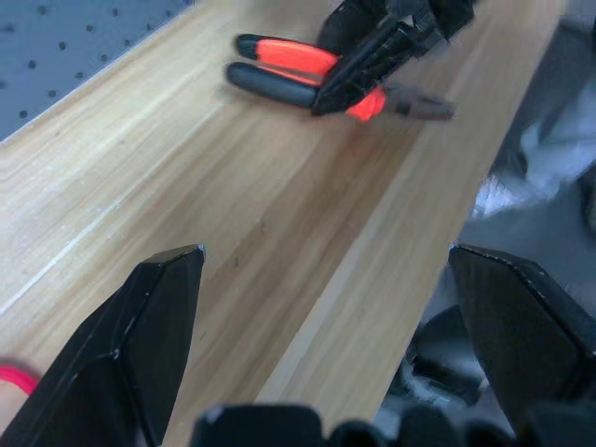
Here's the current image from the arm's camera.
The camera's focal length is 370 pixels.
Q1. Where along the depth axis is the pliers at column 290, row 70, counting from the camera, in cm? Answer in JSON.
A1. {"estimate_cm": 24.3}

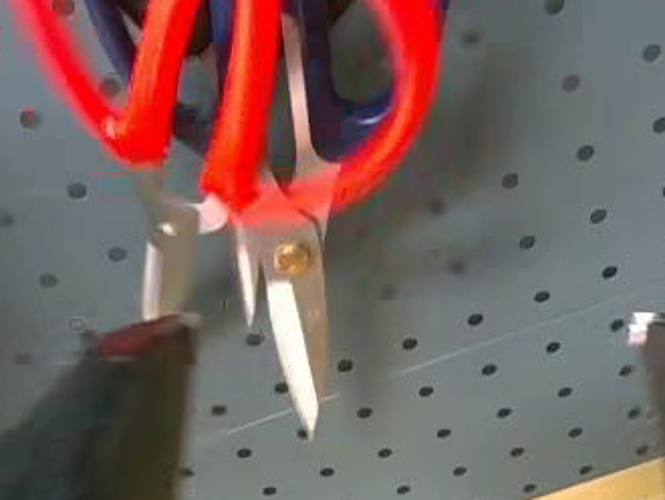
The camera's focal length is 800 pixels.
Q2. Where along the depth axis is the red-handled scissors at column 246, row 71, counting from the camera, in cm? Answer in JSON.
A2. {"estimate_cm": 15.3}

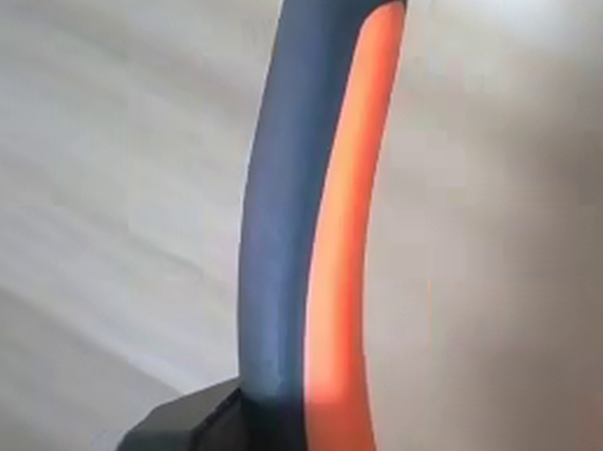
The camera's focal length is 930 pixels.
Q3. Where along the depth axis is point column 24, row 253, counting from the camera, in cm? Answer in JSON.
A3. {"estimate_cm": 15.9}

